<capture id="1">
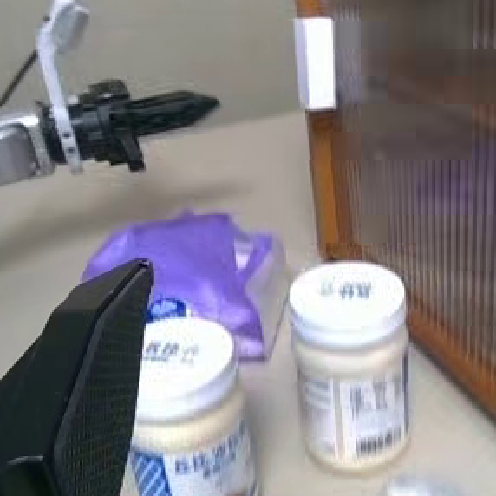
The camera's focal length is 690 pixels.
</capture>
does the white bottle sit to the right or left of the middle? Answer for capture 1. right
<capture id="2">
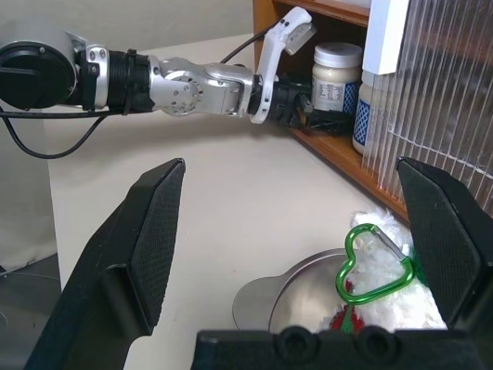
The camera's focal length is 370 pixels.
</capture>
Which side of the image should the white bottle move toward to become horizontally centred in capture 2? left
